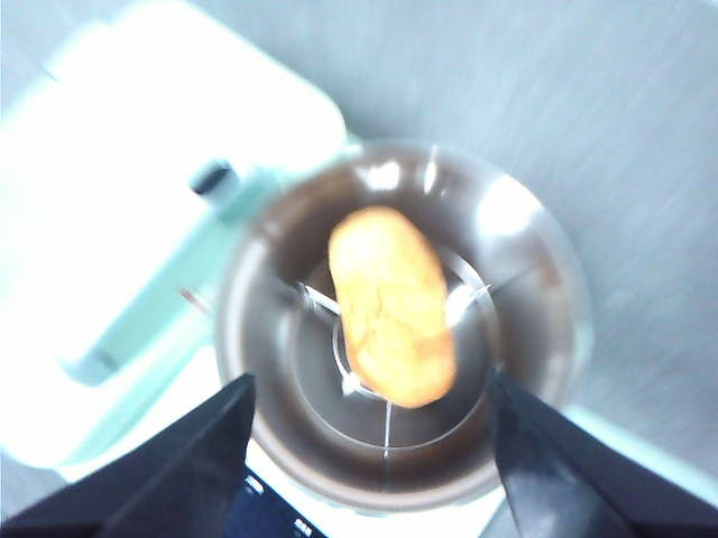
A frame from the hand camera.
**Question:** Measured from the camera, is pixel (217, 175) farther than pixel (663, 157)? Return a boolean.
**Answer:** False

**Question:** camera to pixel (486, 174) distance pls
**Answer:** 22.1 centimetres.

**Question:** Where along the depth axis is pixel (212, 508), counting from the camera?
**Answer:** 9.7 centimetres.

